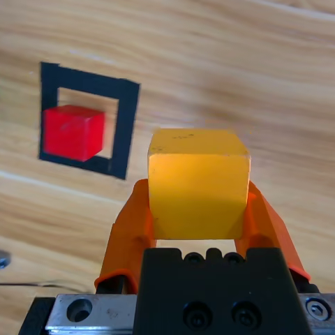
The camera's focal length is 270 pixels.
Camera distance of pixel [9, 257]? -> 36.6 cm
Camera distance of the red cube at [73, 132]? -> 24.8 cm
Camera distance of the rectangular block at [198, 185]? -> 11.6 cm
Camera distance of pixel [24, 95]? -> 29.0 cm
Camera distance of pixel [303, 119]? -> 24.5 cm
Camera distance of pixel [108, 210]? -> 31.6 cm
